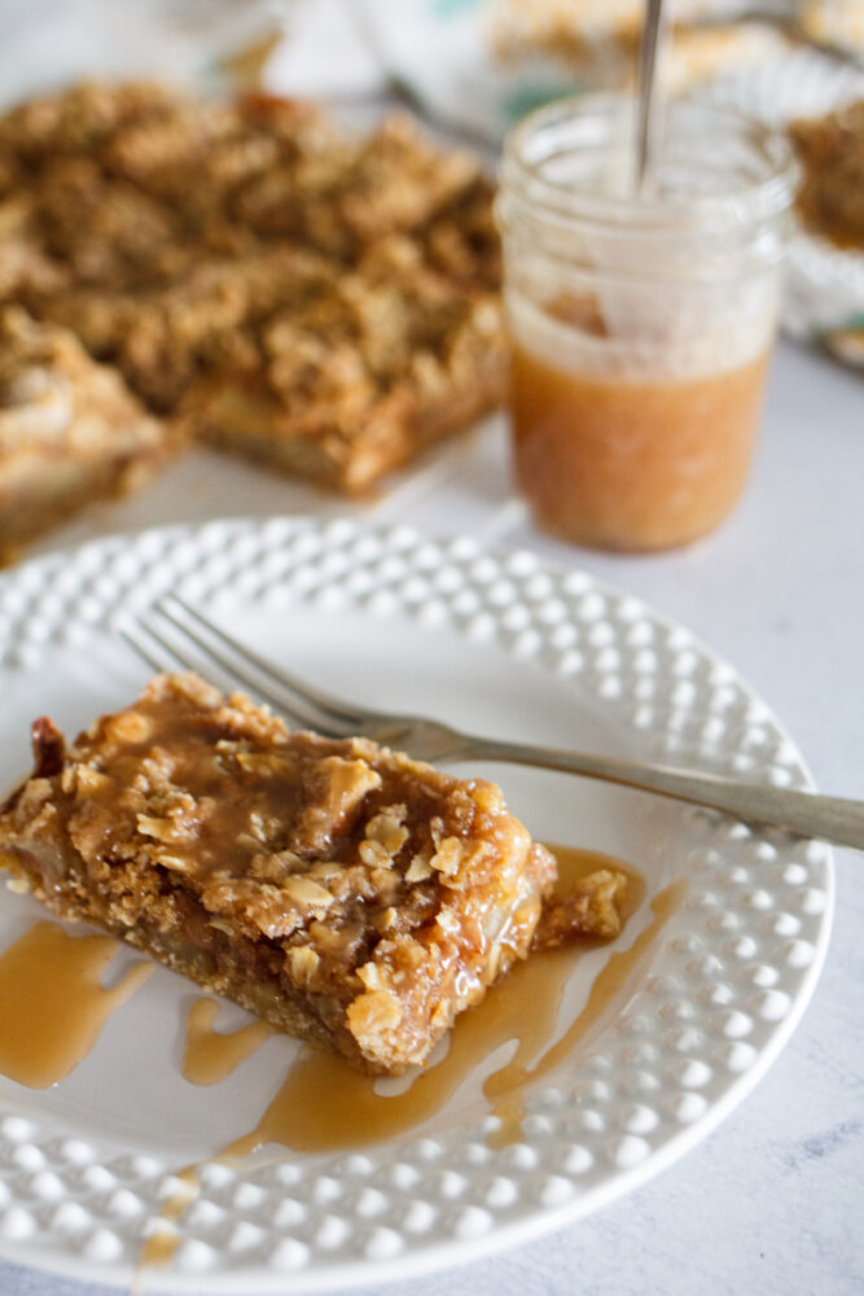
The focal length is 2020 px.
> Of the two, the jar rim at (639, 205) and pixel (421, 830), which is closest to the camera? Reply in plain English.
That's pixel (421, 830).
> which one is more distant pixel (676, 543) or pixel (561, 918)
Reply in plain English.
Pixel (676, 543) is further away.
> Could you estimate how far the glass mason jar at (637, 314) is from the camera in cm? Reply in plain English.
It's 47.1 cm away.
> Camera distance of pixel (332, 673) in cm? Reply in plain English.
It's about 44.3 cm away.
